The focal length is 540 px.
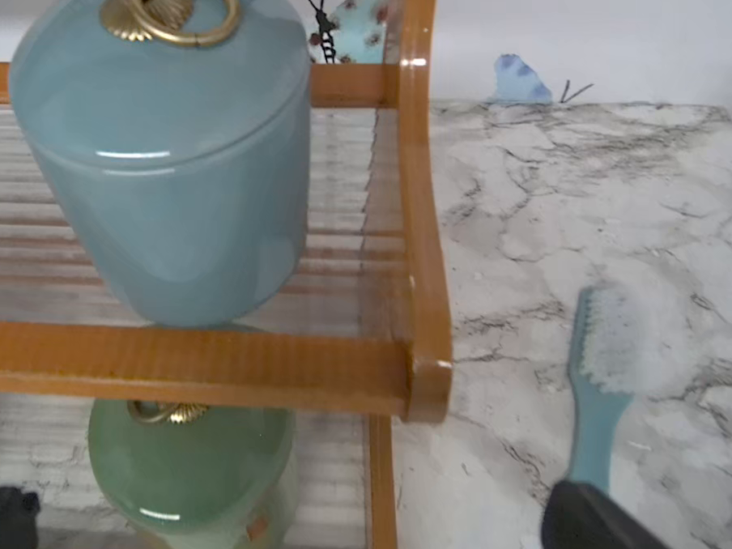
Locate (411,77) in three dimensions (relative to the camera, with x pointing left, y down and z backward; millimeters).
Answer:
(-15, -64, -185)

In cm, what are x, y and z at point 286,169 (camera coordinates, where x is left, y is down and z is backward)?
(2.1, -2.6, -13.6)

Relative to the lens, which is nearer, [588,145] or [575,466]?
[575,466]

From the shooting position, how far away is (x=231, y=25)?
11.3 centimetres

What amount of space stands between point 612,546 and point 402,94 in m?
0.137

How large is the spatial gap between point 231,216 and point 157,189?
21 millimetres

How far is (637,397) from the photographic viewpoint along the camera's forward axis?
0.348 m

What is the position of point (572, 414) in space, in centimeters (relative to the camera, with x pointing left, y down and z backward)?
(-11.1, 7.0, -33.8)

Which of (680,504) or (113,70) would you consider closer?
(113,70)

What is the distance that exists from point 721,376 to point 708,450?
46 millimetres

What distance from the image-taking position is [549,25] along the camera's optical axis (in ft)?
1.386

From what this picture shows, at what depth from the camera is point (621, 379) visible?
33.9 centimetres

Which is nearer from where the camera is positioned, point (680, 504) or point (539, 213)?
point (680, 504)

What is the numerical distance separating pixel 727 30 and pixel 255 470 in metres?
0.448

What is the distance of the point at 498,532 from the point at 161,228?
245mm

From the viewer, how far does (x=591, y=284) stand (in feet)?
1.262

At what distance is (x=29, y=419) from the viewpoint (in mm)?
294

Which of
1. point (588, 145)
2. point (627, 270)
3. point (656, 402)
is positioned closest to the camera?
point (656, 402)

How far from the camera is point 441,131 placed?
44.8 cm

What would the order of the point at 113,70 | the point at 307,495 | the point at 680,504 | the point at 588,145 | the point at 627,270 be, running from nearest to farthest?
the point at 113,70, the point at 307,495, the point at 680,504, the point at 627,270, the point at 588,145

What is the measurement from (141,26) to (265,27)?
0.094ft

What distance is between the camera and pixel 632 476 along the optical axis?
0.324 metres

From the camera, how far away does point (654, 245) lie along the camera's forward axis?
407mm
